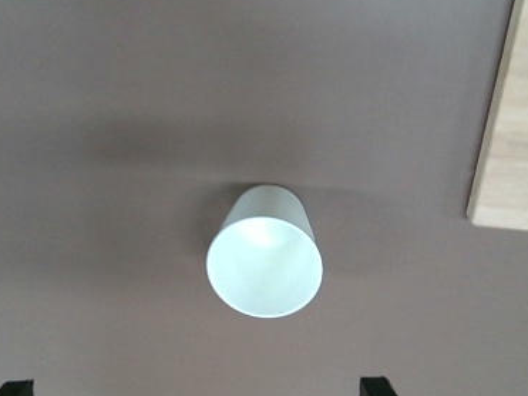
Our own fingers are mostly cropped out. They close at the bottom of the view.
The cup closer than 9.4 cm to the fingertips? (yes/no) No
